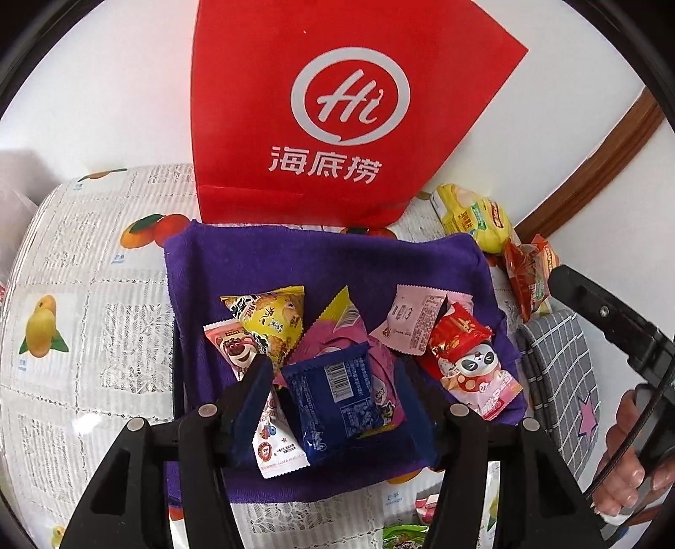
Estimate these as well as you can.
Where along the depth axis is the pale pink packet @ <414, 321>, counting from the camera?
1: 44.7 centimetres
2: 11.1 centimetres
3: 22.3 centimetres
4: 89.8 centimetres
3
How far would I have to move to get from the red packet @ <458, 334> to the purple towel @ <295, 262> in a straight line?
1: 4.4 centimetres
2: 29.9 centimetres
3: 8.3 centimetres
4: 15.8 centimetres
4
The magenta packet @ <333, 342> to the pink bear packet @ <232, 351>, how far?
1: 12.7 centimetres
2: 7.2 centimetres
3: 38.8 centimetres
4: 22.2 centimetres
2
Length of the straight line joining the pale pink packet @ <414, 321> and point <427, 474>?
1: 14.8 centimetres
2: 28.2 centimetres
1
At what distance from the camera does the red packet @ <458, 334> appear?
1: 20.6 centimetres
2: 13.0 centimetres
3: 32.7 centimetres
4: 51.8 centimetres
1
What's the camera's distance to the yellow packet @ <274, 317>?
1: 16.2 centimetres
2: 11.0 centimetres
1
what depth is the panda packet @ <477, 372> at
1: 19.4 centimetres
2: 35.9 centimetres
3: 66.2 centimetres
1
